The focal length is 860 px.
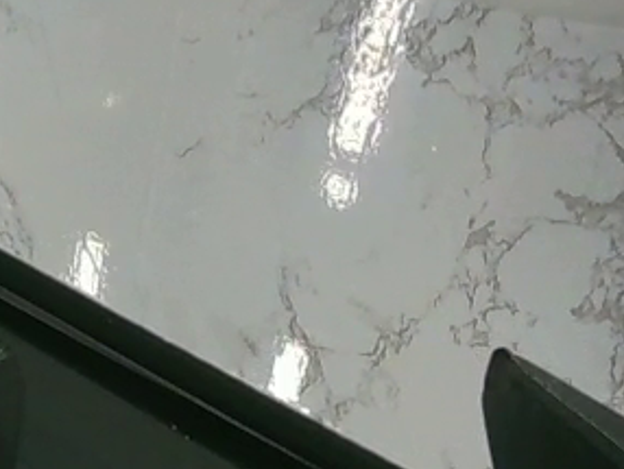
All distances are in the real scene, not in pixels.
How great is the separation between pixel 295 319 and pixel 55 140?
111mm

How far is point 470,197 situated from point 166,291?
12.2 cm

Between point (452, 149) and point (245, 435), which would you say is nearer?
point (452, 149)

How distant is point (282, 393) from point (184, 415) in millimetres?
52

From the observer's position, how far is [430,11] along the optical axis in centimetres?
23.2

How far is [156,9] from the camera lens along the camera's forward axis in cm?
27.1

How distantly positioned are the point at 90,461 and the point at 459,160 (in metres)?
0.217

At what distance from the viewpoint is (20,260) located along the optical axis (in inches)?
13.57

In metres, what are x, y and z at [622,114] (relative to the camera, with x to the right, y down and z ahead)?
(0.078, -0.030, 0.220)

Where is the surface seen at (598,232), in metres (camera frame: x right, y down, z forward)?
(0.076, 0.000, 0.233)

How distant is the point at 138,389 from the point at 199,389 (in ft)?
0.101

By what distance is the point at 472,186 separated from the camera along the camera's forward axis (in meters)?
0.244

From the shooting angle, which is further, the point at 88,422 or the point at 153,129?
the point at 88,422

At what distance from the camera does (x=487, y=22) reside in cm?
22.6

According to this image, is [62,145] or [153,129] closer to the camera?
[153,129]

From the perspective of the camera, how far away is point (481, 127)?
0.777 ft

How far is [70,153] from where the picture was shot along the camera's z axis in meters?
0.309

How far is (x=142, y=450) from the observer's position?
346mm

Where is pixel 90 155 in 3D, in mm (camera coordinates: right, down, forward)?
(-80, -28, 304)

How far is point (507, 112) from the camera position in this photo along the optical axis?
0.232 metres

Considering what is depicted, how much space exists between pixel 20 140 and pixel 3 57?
0.102 feet

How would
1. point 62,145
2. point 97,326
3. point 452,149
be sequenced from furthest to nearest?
point 97,326 → point 62,145 → point 452,149

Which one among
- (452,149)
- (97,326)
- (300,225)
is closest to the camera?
(452,149)
